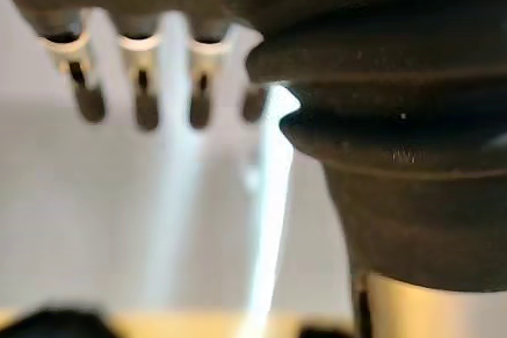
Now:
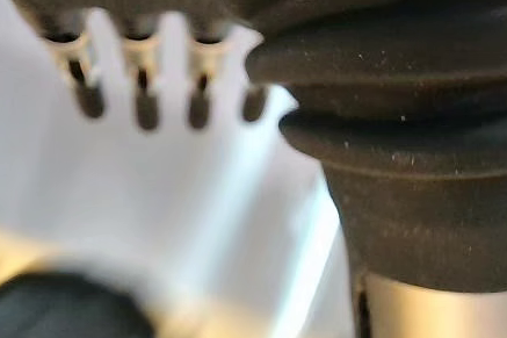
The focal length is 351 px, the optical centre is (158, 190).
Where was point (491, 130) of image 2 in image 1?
on the gripper
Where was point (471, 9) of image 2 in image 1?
on the gripper
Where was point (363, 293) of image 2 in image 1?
on the gripper
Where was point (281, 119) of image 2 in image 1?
on the gripper
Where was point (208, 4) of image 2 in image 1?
on the gripper
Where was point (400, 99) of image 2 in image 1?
on the gripper
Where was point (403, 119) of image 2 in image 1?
on the gripper
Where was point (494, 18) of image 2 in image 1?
on the gripper
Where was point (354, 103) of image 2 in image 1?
on the gripper
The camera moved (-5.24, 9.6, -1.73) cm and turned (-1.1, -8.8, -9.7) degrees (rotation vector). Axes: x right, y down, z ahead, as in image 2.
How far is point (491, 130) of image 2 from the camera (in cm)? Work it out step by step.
Match in image 1: it moves with the camera, so can't triangulate
Estimated depth ≈ 4.9 cm
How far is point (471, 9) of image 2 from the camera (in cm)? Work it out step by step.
Match in image 1: it moves with the camera, so can't triangulate
Estimated depth ≈ 4.5 cm
